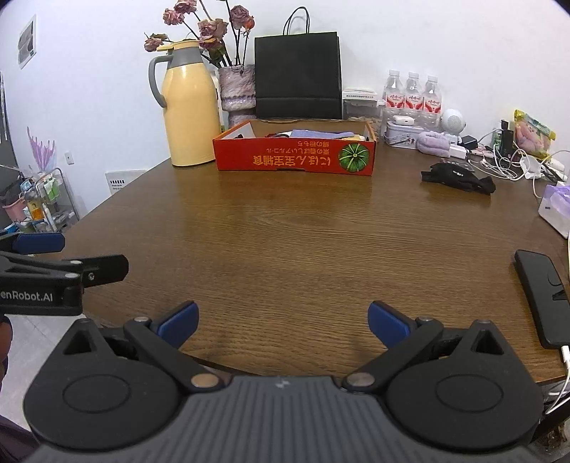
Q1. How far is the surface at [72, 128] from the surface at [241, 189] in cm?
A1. 140.2 cm

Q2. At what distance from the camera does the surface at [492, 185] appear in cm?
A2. 40.2 cm

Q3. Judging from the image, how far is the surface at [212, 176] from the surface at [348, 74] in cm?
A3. 54.5 cm

